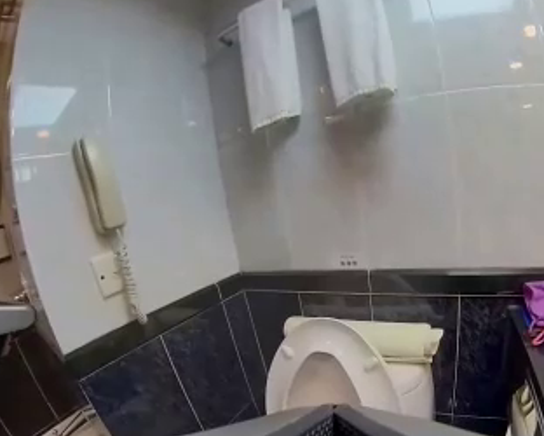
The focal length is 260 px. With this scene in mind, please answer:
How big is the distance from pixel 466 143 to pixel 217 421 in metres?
1.05

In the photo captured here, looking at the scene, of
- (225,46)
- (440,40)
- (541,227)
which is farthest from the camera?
(225,46)

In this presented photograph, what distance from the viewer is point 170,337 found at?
672 mm

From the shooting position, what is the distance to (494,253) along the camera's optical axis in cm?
44.5

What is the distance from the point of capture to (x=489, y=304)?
1.489 feet

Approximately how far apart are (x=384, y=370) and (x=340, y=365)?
8.9cm

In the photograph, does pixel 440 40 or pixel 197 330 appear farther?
pixel 197 330

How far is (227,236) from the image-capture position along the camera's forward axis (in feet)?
2.94

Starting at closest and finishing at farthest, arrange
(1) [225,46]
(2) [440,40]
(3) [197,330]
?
1. (2) [440,40]
2. (3) [197,330]
3. (1) [225,46]

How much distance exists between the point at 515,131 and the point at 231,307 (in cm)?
92.6

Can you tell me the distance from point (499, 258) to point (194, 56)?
1054mm

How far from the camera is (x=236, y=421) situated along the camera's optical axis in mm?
773

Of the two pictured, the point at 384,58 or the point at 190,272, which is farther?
the point at 190,272

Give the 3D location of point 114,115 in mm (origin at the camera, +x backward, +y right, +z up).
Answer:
(-641, -396, 260)

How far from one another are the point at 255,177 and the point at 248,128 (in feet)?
0.49

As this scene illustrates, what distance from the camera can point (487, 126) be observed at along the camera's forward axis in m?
0.44

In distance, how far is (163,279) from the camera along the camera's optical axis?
0.70 metres

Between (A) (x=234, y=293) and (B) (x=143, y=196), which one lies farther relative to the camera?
(A) (x=234, y=293)

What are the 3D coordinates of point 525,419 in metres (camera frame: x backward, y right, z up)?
(-0.220, 0.404, -0.320)

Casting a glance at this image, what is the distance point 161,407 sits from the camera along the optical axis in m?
0.60

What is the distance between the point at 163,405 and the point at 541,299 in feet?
3.15

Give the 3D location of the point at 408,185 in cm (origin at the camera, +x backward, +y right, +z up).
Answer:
(-55.3, 30.6, 8.4)

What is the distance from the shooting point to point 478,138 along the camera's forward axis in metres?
0.45
